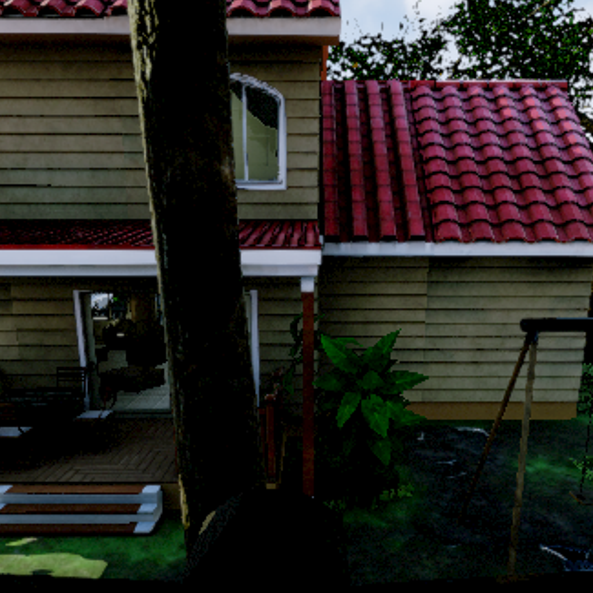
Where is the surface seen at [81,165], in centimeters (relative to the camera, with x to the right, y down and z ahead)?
(-331, -194, 970)

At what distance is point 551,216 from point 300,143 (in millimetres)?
4642

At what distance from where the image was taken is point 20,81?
966 centimetres

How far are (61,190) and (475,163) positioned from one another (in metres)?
7.37

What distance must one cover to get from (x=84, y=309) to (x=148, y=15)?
26.7 feet

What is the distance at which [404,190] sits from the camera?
36.1ft

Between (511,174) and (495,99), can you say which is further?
(495,99)

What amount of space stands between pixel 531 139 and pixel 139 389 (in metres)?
9.19

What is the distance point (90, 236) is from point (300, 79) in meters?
4.10

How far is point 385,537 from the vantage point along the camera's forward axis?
6162mm

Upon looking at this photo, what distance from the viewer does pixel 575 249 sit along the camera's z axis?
1020 centimetres

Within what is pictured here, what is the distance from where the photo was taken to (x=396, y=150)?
1190cm

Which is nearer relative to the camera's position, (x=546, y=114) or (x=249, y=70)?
(x=249, y=70)

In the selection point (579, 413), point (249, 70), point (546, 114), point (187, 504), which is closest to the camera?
point (187, 504)

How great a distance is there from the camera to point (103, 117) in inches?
380

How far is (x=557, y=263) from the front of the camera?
10.7 metres

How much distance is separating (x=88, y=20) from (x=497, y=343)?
27.1 ft

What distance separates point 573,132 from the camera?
12106 mm

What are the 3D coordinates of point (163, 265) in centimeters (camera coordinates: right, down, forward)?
(-56, -11, 255)

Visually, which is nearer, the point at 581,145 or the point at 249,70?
the point at 249,70

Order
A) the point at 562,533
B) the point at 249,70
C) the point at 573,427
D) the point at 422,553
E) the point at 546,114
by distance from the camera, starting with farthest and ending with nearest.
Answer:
the point at 546,114
the point at 573,427
the point at 249,70
the point at 562,533
the point at 422,553

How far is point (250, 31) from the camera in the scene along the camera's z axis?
356 inches

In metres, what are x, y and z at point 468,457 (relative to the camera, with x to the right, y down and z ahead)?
(2.71, 2.52, 8.79)
